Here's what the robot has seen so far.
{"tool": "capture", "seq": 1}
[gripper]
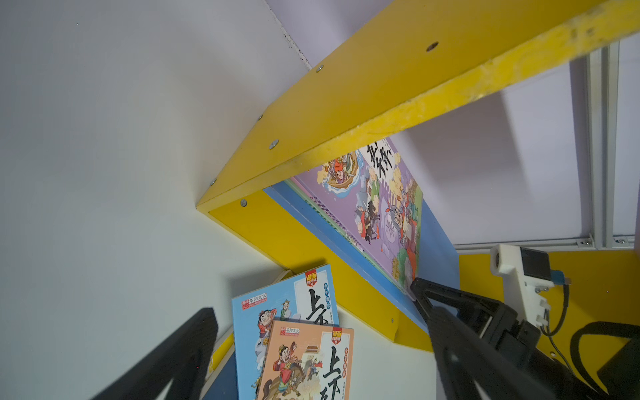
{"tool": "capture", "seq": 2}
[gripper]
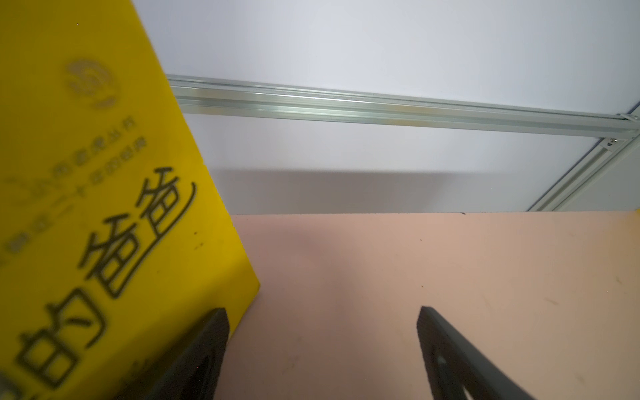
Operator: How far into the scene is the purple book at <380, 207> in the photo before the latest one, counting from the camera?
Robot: approx. 0.274 meters
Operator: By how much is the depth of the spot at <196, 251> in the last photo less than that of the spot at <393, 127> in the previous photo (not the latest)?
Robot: 0.029 meters
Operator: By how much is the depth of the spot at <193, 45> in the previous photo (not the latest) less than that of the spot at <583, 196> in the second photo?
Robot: 0.227 meters
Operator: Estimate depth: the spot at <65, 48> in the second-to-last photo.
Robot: approx. 0.210 meters
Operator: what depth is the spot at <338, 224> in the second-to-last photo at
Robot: approx. 0.216 meters
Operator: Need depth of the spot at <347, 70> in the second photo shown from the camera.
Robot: approx. 0.286 meters
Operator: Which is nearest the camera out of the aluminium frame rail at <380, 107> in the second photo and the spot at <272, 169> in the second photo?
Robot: the aluminium frame rail at <380, 107> in the second photo
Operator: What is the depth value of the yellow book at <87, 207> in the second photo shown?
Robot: approx. 0.051 meters
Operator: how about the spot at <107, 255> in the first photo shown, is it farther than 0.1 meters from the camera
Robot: yep
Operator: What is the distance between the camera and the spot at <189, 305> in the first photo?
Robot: approx. 0.244 meters
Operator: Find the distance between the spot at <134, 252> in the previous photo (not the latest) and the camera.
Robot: approx. 0.218 meters
